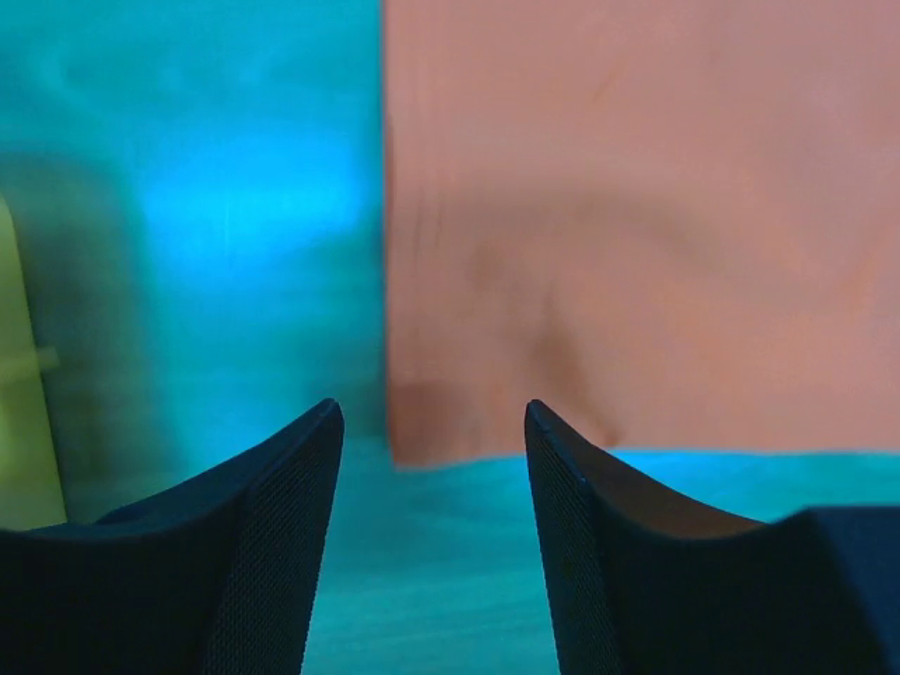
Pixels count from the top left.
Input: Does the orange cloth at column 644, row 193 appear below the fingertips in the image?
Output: No.
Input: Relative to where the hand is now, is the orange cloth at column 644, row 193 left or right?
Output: Right.
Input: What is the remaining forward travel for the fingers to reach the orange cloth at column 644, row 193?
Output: Approx. 0.082 m.
